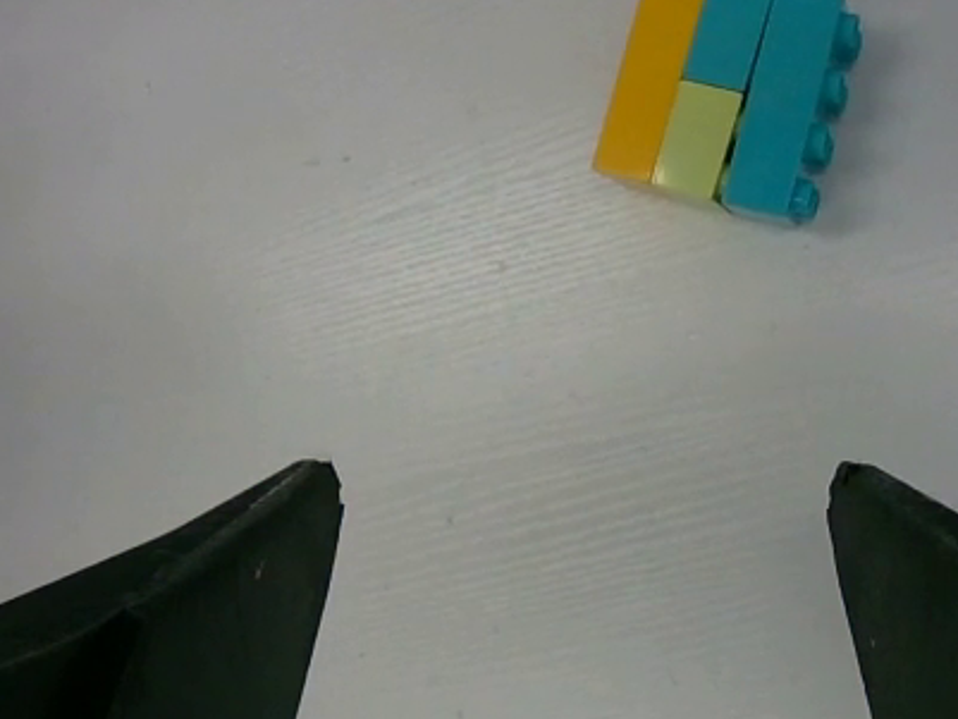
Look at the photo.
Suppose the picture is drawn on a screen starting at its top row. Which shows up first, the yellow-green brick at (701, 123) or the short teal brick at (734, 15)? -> the short teal brick
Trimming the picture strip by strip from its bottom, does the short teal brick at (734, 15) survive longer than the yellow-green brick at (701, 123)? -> yes
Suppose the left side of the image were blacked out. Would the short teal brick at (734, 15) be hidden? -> no
